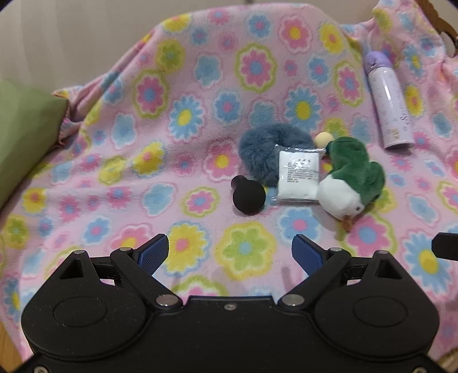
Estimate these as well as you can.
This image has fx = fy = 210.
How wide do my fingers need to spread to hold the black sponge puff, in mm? 39 millimeters.
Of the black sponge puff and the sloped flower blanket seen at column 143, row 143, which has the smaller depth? The black sponge puff.
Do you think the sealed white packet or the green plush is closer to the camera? The green plush.
